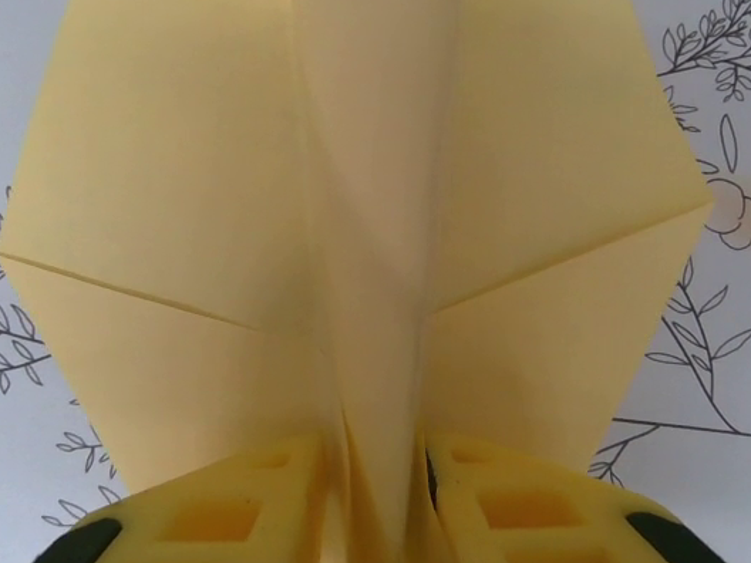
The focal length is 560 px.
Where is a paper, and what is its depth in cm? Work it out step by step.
Position in the image: (282, 93)
Endpoints: (40, 99), (658, 305)
Apparent span = √((658 - 40)² + (305 - 99)²) = 651 px
Physical span ≈ 10.9 cm
Distance from the camera = focal length × physical span / apparent span = 560 × 10.9 / 651 = 9.4 cm
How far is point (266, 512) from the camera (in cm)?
6.5
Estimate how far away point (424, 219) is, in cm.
9.1
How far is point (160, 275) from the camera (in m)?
0.089
